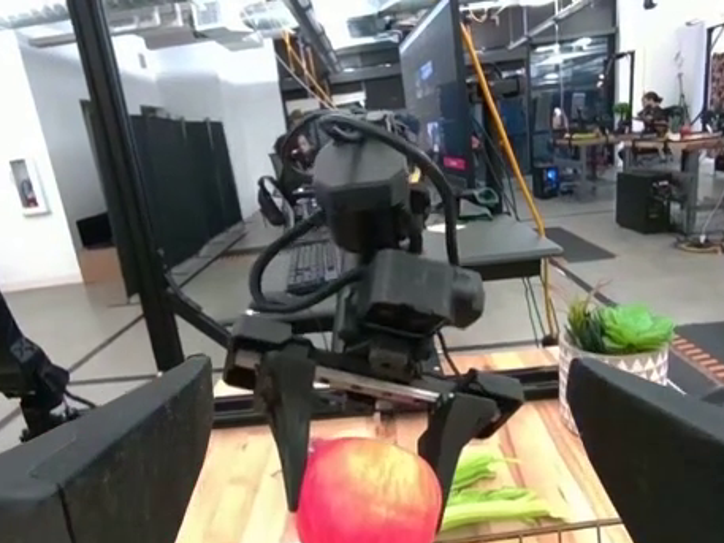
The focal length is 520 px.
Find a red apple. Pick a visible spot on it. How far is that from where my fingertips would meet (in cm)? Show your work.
Where the fingertips would meet: at (400, 376), depth ≈ 10.9 cm
Red apple: at (371, 499), depth ≈ 23.6 cm
Forward = object depth − fingertip depth = 23.6 − 10.9 = 12.7 cm
Right of the fingertips ≈ -0.1 cm
Down from the fingertips ≈ 7.9 cm
Total distance = √(forward² + right² + down²) = √(12.7² + (-0.1)² + 7.9²) = 15.0 cm
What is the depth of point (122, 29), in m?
4.877
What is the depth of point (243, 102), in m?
5.540
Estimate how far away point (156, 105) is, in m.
5.421
